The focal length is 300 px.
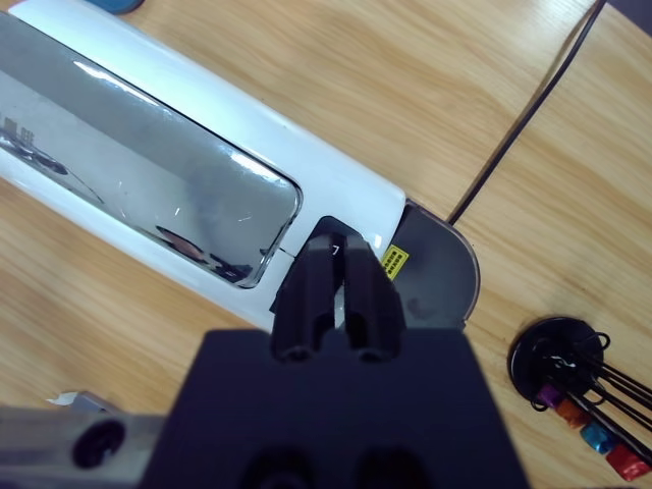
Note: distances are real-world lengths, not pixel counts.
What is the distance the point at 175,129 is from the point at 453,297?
0.532ft

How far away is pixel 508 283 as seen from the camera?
0.345 metres

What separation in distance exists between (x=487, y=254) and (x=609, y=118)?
0.193m

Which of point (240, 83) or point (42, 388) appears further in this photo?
point (42, 388)

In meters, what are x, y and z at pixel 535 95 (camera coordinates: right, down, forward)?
(0.211, -0.172, 0.315)

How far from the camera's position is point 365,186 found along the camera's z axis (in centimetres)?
13.0

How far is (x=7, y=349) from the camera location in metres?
0.364

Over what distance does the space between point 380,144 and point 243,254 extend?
0.250 metres

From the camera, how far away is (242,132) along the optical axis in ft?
0.403

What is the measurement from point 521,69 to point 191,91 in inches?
13.40

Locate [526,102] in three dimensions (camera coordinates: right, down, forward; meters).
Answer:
(0.202, -0.165, 0.316)

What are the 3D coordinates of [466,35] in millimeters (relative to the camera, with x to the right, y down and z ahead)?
(135, -230, 308)

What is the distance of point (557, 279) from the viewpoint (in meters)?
0.343

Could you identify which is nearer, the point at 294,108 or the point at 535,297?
the point at 294,108

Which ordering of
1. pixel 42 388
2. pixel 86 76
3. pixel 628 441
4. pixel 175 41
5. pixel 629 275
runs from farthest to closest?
pixel 42 388, pixel 629 275, pixel 175 41, pixel 628 441, pixel 86 76

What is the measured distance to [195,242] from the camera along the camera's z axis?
12.5 cm

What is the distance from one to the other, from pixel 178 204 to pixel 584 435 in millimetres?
371

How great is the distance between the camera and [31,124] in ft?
0.386

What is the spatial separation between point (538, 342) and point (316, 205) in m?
0.348

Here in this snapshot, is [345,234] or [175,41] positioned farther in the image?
[175,41]

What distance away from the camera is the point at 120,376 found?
1.203 feet

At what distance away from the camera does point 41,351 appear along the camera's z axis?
1.194 feet

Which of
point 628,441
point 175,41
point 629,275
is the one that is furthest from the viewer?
point 629,275
